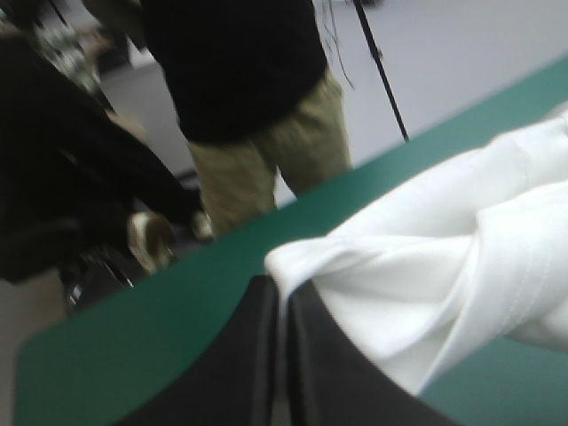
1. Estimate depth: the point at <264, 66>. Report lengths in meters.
0.767 m.
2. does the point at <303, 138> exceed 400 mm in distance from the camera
Yep.
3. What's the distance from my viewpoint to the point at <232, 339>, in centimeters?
8.4 cm.
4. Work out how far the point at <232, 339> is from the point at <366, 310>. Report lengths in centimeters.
5.5 cm.
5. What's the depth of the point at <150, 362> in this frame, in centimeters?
64.4 cm.
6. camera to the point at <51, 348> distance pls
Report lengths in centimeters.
71.4 cm.
